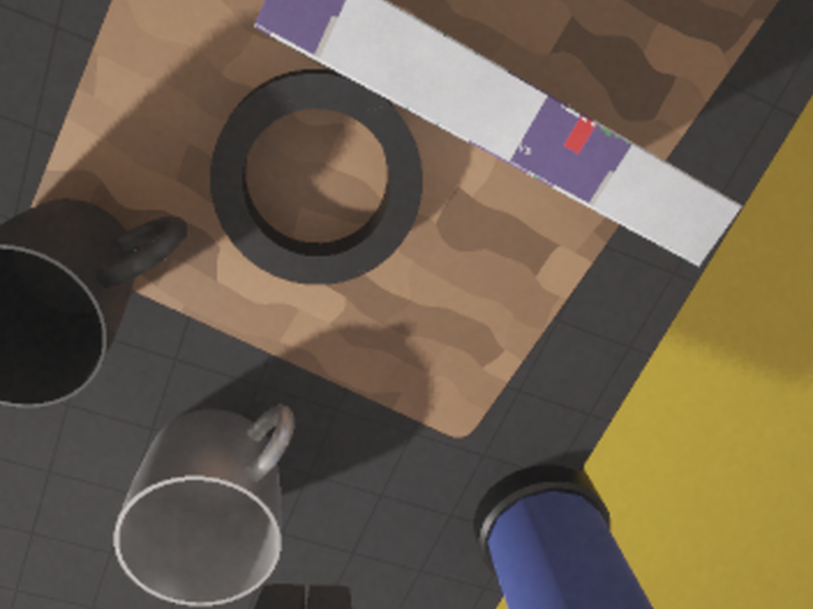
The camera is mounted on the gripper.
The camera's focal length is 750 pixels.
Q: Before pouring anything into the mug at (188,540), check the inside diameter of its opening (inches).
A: Around 3.4 inches
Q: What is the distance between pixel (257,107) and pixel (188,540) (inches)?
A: Around 10.5 inches
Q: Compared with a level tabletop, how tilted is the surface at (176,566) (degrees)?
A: Around 88°
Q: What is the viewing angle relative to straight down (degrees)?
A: Around 24°
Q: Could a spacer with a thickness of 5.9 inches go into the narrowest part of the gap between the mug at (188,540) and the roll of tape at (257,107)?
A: Nope
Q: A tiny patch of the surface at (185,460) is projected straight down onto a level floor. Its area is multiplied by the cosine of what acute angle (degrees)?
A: Around 89°
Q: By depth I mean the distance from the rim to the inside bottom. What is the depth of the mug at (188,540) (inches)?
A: Around 2.9 inches
